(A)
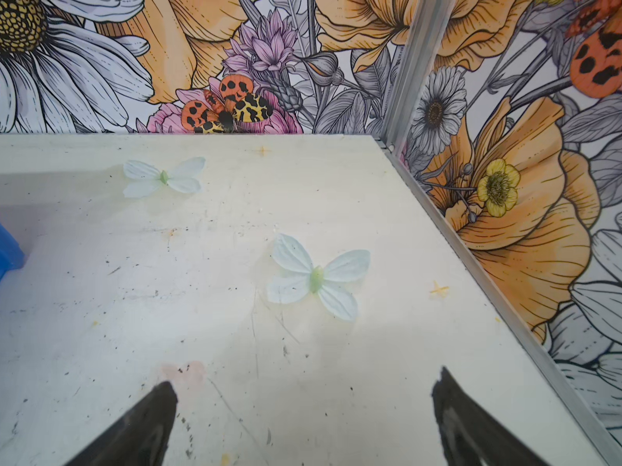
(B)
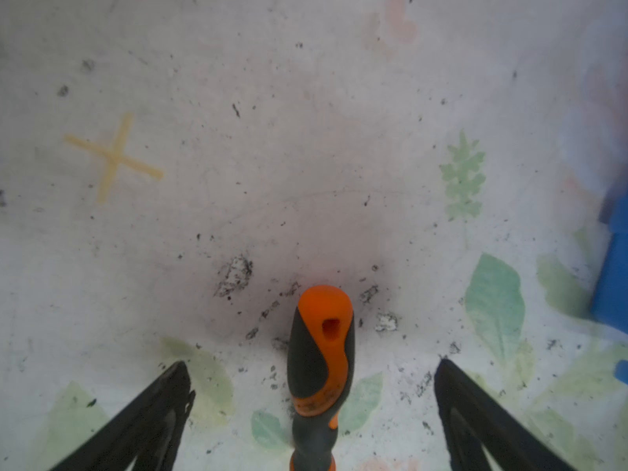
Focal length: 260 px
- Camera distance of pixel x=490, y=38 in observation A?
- about 33.2 cm
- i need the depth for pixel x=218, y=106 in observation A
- about 44.3 cm
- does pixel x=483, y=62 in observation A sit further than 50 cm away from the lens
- nope
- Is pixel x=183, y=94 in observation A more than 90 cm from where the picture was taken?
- nope
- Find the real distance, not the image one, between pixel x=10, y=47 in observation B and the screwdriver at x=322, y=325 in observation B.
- about 13.7 cm
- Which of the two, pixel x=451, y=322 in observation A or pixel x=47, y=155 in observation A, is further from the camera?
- pixel x=47, y=155 in observation A
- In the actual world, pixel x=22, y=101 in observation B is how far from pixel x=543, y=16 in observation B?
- about 20.4 cm
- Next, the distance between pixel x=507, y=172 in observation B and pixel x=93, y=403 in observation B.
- about 19.6 cm
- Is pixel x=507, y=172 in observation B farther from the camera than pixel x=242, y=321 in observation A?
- nope
